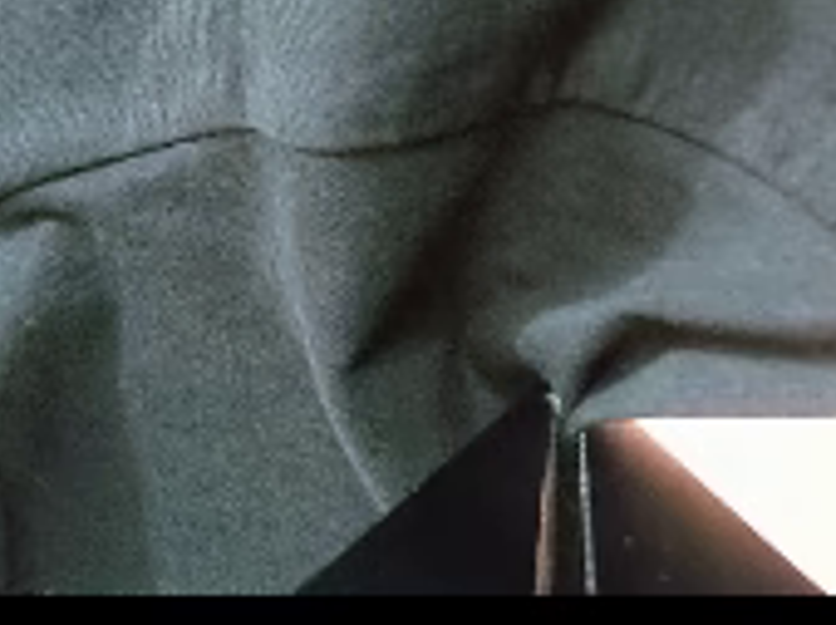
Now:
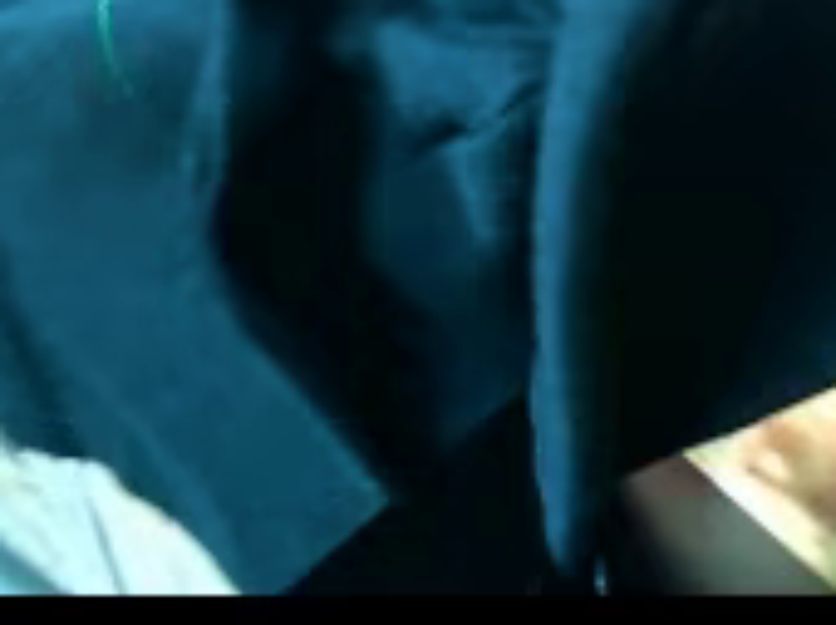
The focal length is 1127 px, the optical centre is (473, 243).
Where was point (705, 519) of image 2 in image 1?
on the gripper
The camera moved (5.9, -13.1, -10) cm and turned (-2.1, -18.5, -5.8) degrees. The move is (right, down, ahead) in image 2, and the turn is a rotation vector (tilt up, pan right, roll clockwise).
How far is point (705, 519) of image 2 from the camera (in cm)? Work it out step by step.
Same point in image 1: it moves with the camera, so can't triangulate
Depth ≈ 11.9 cm
